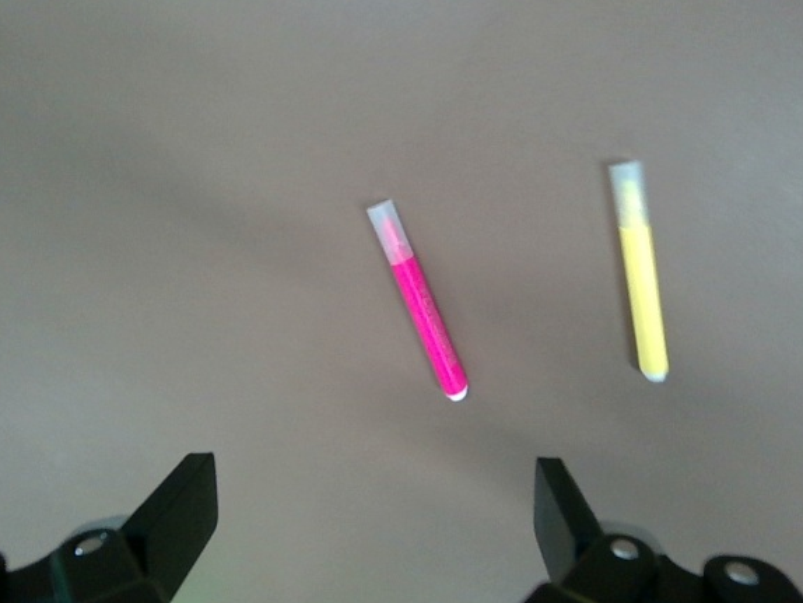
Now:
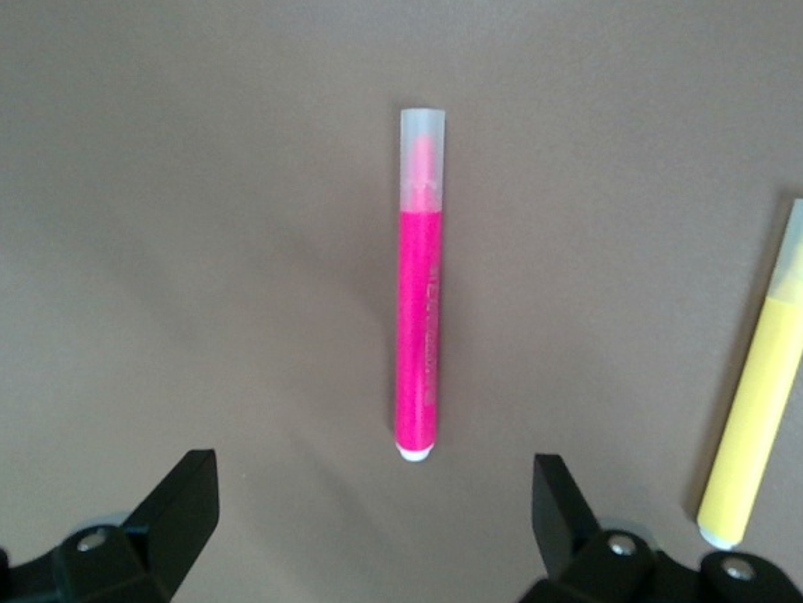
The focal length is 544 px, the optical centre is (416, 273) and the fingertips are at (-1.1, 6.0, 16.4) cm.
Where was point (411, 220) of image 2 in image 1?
[399, 268]
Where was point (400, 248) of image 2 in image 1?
[399, 285]
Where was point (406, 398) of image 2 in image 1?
[439, 366]
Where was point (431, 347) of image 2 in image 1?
[441, 332]
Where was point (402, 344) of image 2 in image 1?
[424, 338]
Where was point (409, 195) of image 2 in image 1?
[391, 254]
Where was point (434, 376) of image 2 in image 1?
[450, 347]
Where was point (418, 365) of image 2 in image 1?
[438, 346]
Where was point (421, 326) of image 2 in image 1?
[430, 323]
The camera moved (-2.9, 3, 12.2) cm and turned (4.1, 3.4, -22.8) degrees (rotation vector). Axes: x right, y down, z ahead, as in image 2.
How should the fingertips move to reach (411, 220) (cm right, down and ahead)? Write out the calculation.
Match in image 1: (399, 268)
Lens distortion: small
Corrected for the turn = (399, 268) rotated by (-4.1, -3.4, 22.8) degrees = (363, 293)
Parallax in y = 293 - 220 = 73 px
Pixels from centre = 293 - 273 = 20 px
Depth = (focal length × move down - pixels from centre × move ahead) / parallax = (544 × 3 - 20 × 12.2) / 73 = (1632 - 244) / 73 = 1388 / 73 = 19.0 cm
Right of the camera = (x - centre x) × depth / focal length = (411 - 416) × 19.0 / 544 = -0.2 cm
Down from the camera = (y - centre y) × depth / focal length = (220 - 273) × 19.0 / 544 = -1.9 cm
Offset = (right, down, depth) - fingertips = (-0.2, -1.9, 19.0) - (-1.1, 6.0, 16.4) = (0.9, -7.9, 2.6) cm
Between the fingers? no
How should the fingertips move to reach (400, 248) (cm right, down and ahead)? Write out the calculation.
Match in image 1: (399, 285)
Lens distortion: small
Corrected for the turn = (399, 285) rotated by (-4.1, -3.4, 22.8) degrees = (356, 309)
Parallax in y = 309 - 248 = 61 px
Pixels from centre = 309 - 273 = 36 px
Depth = (focal length × move down - pixels from centre × move ahead) / parallax = (544 × 3 - 36 × 12.2) / 61 = (1632 - 439.2) / 61 = 1192.8 / 61 = 19.6 cm
Right of the camera = (x - centre x) × depth / focal length = (400 - 416) × 19.6 / 544 = -0.6 cm
Down from the camera = (y - centre y) × depth / focal length = (248 - 273) × 19.6 / 544 = -0.9 cm
Offset = (right, down, depth) - fingertips = (-0.6, -0.9, 19.6) - (-1.1, 6.0, 16.4) = (0.5, -6.9, 3.2) cm
Between the fingers? no
